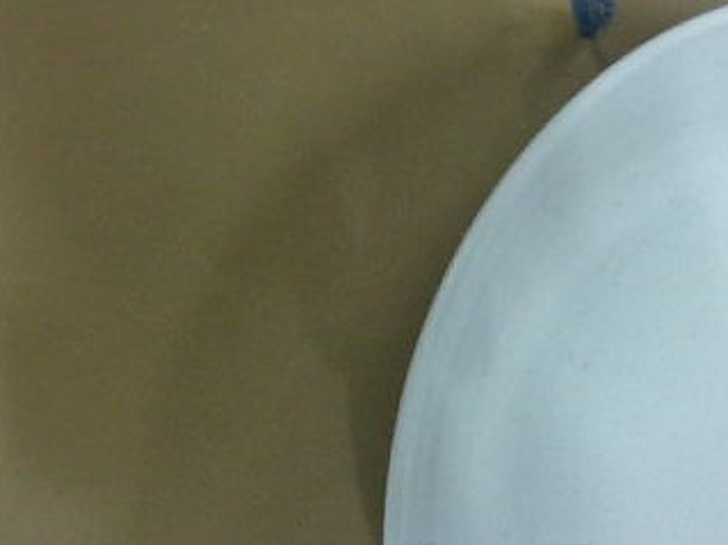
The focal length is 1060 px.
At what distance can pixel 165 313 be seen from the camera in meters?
0.201

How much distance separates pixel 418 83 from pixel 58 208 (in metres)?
0.073

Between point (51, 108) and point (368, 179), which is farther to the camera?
point (368, 179)

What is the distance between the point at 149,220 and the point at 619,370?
0.340 feet

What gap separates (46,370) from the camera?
0.196 meters

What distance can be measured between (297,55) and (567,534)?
0.115m

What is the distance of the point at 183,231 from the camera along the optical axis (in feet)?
0.657

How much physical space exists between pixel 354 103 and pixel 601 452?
0.300 ft

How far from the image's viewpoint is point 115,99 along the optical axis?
193 millimetres

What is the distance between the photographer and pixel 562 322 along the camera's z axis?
22.1cm

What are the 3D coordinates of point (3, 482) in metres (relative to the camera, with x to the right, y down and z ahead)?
(-0.065, 0.038, 0.196)

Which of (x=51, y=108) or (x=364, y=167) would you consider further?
(x=364, y=167)

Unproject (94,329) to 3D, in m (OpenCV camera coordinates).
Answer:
(-0.049, 0.010, 0.197)

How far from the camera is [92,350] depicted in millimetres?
198

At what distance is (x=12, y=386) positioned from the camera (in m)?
0.194

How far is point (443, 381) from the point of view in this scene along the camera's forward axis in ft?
0.677

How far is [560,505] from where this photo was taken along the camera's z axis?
22.5cm

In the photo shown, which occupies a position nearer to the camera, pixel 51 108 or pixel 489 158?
pixel 51 108

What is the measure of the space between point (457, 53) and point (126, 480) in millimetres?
106

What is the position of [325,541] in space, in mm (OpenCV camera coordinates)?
(-8, 55, 218)
